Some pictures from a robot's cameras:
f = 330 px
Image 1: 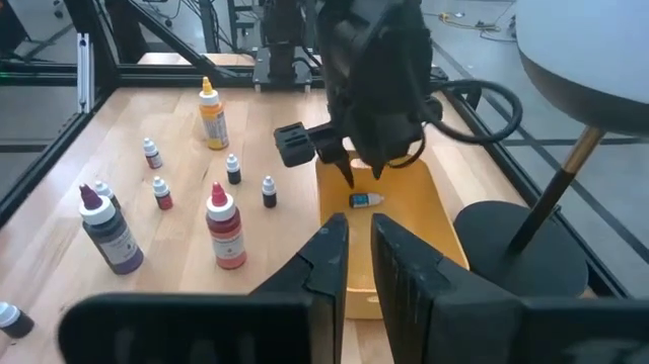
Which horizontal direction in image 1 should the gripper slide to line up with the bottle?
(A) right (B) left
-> B
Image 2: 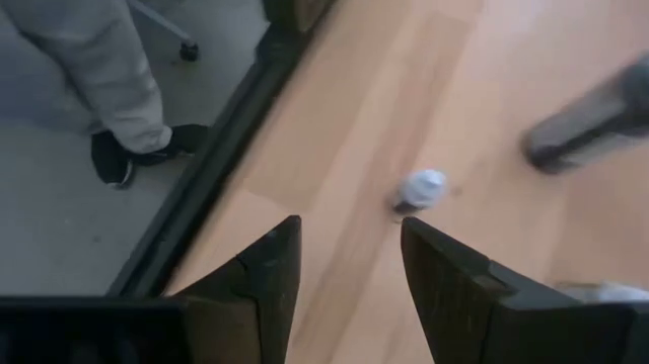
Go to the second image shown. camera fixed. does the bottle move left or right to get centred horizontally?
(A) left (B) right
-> A
